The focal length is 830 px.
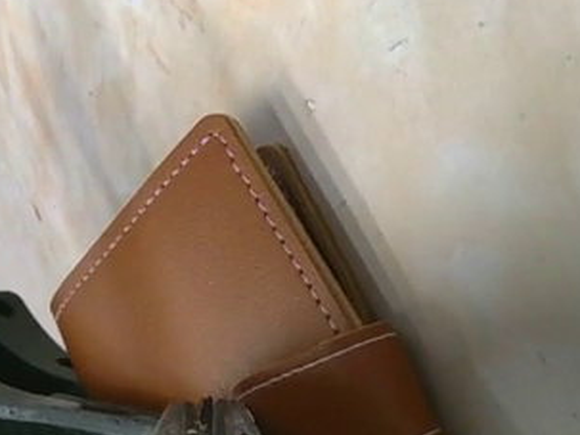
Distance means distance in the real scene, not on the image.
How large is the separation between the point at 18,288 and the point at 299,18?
1.357 ft

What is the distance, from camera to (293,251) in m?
0.142

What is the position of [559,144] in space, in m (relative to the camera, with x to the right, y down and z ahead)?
(0.031, -0.008, 0.100)

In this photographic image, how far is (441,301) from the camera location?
12.9 centimetres

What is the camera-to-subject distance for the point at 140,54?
0.204 metres

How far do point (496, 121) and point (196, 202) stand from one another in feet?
0.209

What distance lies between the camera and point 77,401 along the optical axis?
181 millimetres

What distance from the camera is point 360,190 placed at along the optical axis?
13.9 cm

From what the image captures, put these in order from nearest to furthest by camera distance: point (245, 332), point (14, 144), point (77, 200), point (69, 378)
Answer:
1. point (245, 332)
2. point (69, 378)
3. point (77, 200)
4. point (14, 144)

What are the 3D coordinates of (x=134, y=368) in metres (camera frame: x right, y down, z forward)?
(-0.033, 0.032, 0.170)

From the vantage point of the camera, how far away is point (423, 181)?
0.124m

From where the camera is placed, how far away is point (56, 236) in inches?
14.03

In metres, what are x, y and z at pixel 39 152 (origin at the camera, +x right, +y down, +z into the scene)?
(-0.102, -0.026, 0.333)

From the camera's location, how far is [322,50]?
13.6 centimetres

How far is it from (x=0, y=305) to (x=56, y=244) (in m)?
0.125

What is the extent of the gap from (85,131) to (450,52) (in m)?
0.178

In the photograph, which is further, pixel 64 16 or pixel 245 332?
pixel 64 16

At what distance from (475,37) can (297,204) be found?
0.055m

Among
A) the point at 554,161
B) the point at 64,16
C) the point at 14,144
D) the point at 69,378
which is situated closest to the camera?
the point at 554,161

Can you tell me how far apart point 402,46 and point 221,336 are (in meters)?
0.064

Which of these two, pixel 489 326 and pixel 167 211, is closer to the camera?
pixel 489 326

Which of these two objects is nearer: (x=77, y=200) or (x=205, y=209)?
(x=205, y=209)

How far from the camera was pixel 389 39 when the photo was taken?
12.1 centimetres
